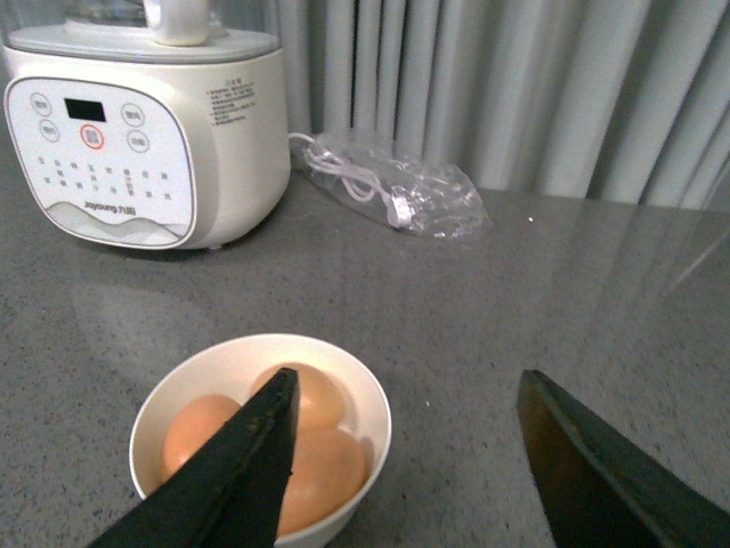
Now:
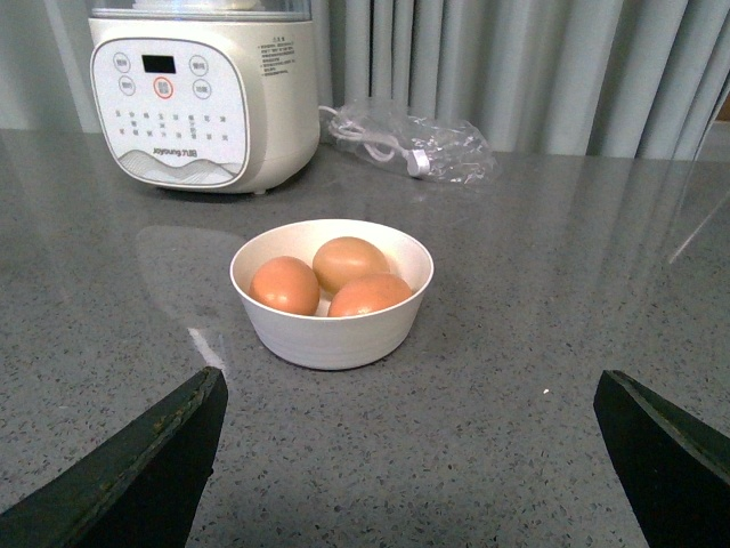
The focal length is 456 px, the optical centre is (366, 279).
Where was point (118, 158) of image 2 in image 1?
[44, 208]
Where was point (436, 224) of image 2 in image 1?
[411, 302]
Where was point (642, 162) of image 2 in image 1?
[646, 211]
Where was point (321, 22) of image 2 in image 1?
[297, 36]
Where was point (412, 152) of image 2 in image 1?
[392, 200]
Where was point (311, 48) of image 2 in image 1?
[280, 81]
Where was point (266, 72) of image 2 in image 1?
[217, 121]
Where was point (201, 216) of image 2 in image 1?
[141, 281]
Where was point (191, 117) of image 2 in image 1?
[126, 171]
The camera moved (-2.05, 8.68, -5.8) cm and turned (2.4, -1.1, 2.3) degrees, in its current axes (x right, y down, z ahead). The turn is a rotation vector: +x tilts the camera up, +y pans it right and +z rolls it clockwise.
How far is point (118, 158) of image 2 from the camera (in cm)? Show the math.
Same point in image 1: (44, 208)
Lens distortion: small
Corrected for the turn = (44, 208) rotated by (-2.4, 1.1, -2.3) degrees = (56, 241)
Shift in y = 241 - 158 = 83 px
Pixels from centre = 241 - 279 = -38 px
Depth = (focal length × move down - pixels from centre × move ahead) / shift = (456 × 8.68 - (-38) × (-5.8)) / 83 = (3958.08 - 220.4) / 83 = 3737.68 / 83 = 45.0 cm
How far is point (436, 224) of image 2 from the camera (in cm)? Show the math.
Same point in image 1: (411, 302)
Lens distortion: small
Corrected for the turn = (411, 302) rotated by (-2.4, 1.1, -2.3) degrees = (421, 319)
Shift in y = 319 - 224 = 95 px
Pixels from centre = 319 - 279 = 40 px
Depth = (focal length × move down - pixels from centre × move ahead) / shift = (456 × 8.68 - 40 × (-5.8)) / 95 = (3958.08 - (-232)) / 95 = 4190.08 / 95 = 44.1 cm
